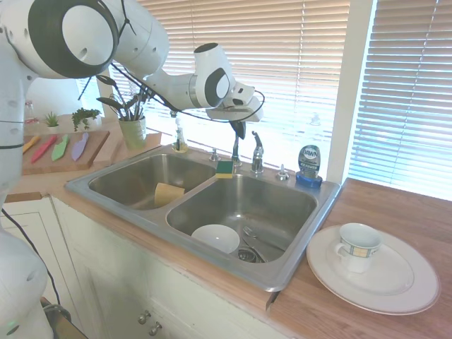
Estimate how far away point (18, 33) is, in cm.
34.0
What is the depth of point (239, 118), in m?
0.875
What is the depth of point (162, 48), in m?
0.518
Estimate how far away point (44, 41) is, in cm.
32.5
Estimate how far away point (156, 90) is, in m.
0.697
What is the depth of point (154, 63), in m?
0.526
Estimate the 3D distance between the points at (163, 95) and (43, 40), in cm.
41.0
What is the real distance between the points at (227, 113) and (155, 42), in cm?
40.8
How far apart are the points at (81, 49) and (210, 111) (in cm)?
59.0
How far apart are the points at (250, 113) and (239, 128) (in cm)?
10.5
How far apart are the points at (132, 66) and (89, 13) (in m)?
0.176
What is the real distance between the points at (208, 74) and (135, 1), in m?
0.255
